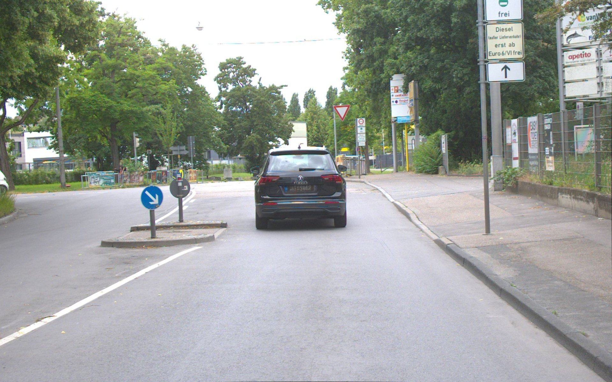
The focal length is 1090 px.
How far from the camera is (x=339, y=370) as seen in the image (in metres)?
7.92

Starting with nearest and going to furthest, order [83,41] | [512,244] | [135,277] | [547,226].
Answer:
[135,277] < [512,244] < [547,226] < [83,41]

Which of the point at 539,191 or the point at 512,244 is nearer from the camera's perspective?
the point at 512,244

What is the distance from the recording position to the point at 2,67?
3627cm

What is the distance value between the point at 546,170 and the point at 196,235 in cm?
856

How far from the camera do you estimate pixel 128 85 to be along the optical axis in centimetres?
7543

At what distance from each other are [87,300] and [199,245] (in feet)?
19.9

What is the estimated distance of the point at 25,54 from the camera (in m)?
36.8

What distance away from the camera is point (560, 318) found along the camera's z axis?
31.4 feet

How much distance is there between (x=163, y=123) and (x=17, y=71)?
38.9 metres

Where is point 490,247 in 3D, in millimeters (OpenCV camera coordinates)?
(2711, 877, 15898)

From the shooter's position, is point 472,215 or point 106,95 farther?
point 106,95

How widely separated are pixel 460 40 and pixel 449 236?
89.3ft

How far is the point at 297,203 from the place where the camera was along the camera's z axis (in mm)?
20523

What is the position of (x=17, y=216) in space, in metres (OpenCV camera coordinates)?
(-7.74, 0.79, 29.55)

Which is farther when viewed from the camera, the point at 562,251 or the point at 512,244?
the point at 512,244

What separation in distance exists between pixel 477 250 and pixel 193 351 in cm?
781

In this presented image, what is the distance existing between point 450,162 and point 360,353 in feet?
120

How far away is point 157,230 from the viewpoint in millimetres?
21799

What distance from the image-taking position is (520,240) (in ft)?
53.6

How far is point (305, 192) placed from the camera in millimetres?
20604

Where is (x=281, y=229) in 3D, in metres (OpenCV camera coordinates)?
(-0.44, 0.83, 21.35)

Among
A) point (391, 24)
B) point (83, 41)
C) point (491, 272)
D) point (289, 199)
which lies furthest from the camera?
point (391, 24)
